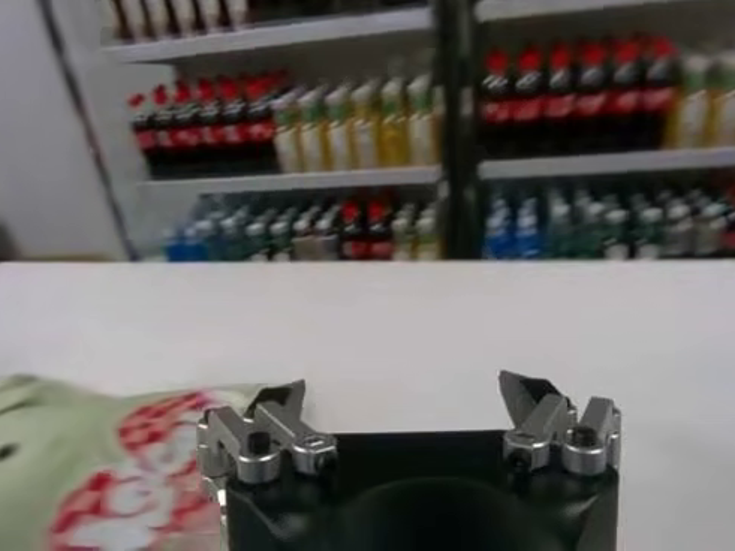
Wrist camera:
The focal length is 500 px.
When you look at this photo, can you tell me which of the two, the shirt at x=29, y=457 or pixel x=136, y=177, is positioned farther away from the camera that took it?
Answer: Pixel x=136, y=177 sits farther back.
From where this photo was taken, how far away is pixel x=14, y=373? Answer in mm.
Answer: Close to 495 mm.
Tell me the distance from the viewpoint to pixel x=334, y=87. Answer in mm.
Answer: About 1402 mm.
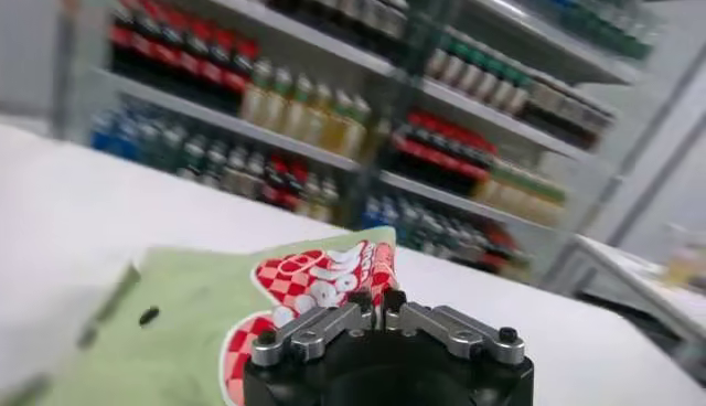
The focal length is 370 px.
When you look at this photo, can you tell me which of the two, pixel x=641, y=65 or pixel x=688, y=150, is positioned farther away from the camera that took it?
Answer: Pixel x=688, y=150 sits farther back.
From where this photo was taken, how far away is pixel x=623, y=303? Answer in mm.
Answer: Close to 2665 mm.
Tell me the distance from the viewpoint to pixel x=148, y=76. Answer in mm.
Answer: About 1156 mm.
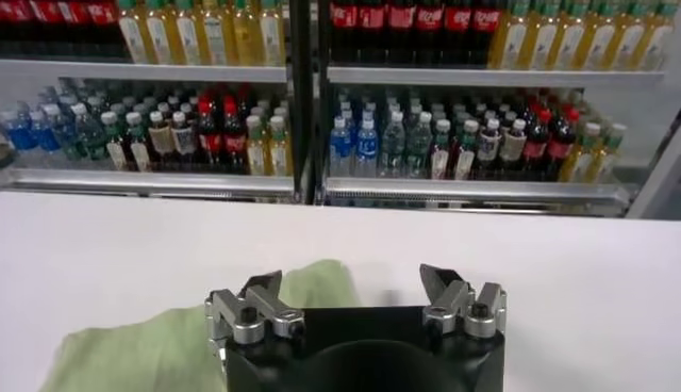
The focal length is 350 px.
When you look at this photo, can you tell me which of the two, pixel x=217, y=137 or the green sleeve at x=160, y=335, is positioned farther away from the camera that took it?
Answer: Pixel x=217, y=137 sits farther back.
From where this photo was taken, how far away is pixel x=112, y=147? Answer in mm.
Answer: Close to 1060 mm.
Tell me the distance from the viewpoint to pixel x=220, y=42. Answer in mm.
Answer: About 909 mm.
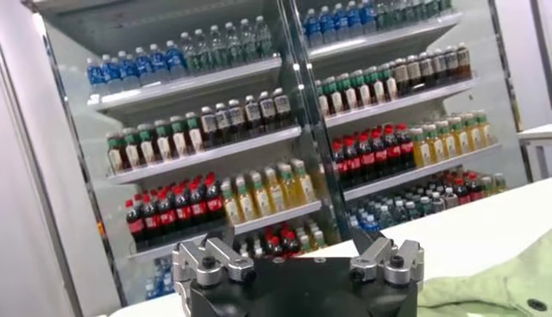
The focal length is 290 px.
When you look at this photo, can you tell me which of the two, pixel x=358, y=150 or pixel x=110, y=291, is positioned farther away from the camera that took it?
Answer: Pixel x=110, y=291 sits farther back.
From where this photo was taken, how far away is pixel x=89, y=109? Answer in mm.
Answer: Close to 1272 mm.
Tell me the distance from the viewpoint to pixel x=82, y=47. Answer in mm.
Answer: About 1318 mm.
